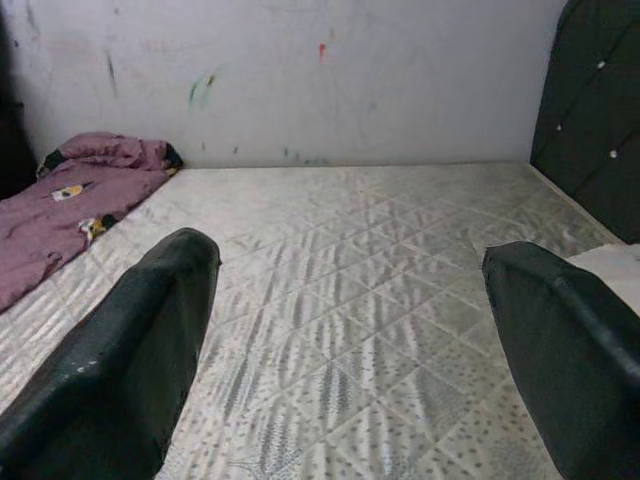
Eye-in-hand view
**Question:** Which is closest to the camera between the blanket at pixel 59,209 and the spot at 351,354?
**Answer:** spot at 351,354

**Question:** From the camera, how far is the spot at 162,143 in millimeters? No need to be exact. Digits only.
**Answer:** 1434

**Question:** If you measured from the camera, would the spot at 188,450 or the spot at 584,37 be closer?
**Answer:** spot at 188,450

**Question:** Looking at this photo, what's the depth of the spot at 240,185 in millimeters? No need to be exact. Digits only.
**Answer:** 1361

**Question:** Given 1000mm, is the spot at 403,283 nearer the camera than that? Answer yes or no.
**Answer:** yes

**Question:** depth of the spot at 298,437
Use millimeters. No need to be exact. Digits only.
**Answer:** 550

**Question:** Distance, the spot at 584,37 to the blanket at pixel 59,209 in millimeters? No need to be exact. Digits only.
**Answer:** 1540

